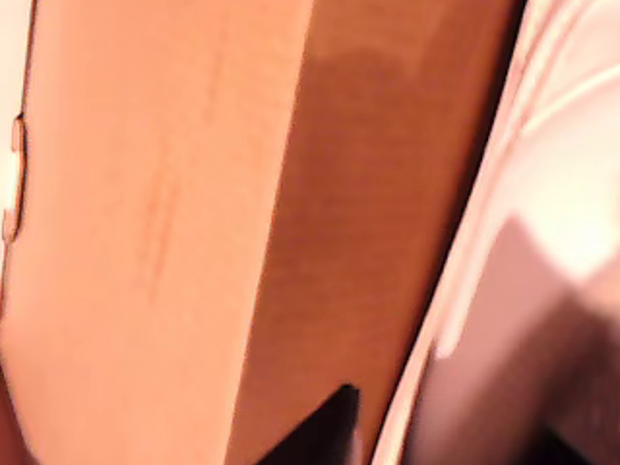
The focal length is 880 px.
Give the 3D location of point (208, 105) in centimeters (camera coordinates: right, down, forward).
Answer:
(-1.8, -2.3, 16.1)

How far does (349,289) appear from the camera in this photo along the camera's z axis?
0.16m

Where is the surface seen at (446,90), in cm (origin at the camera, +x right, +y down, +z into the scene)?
(2.4, -2.5, 15.5)

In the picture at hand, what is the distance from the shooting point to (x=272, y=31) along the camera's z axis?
0.14 metres

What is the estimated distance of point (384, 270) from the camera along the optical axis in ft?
0.52

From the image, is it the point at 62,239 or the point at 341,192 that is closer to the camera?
the point at 341,192

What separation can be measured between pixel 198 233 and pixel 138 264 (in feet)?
0.12

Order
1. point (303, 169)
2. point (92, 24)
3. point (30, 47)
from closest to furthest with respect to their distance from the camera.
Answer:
point (303, 169)
point (92, 24)
point (30, 47)

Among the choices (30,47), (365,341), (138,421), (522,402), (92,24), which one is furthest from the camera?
(30,47)

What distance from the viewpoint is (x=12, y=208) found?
31.3 cm

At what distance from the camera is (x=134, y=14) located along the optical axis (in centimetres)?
20.3

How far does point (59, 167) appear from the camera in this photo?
0.867 ft

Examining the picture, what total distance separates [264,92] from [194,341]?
0.165 feet

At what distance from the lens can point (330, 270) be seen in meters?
0.15

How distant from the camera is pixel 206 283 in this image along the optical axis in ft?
0.52

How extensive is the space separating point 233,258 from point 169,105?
1.76 inches

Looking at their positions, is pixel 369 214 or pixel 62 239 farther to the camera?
pixel 62 239

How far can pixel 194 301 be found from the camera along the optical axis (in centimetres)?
16.4

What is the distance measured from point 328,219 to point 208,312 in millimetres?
29

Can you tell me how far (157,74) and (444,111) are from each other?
64 mm

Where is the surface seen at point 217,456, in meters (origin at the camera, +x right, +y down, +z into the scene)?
(-0.016, 0.038, 0.155)
